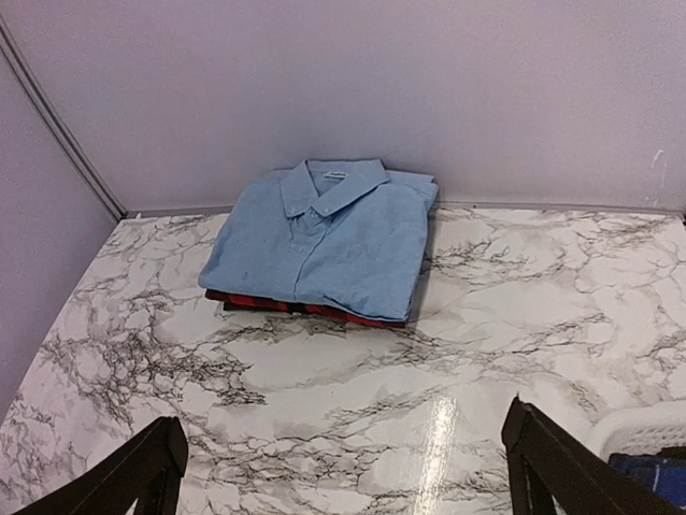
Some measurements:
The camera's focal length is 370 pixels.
Checking: how far is the spot at pixel (562, 100) from my camera right now? Give it in centimetres. Just the number.
=> 37
How far back from the lens is the spot at pixel (118, 209)? Give it in centimetres. Just the number.
=> 80
Looking at this photo, would you say the spot at pixel (144, 373) is nearer to the camera than the spot at pixel (562, 345)?
=> no
What is the direct line distance between the spot at pixel (562, 345) and the spot at pixel (490, 98)? Give it in centimetres. Just the number.
=> 30
What's the depth to the spot at pixel (645, 146)? Give it in centimetres. Just the number.
=> 37
i need the depth for the spot at pixel (490, 98)
Give it in centimetres. Just the number.
=> 40
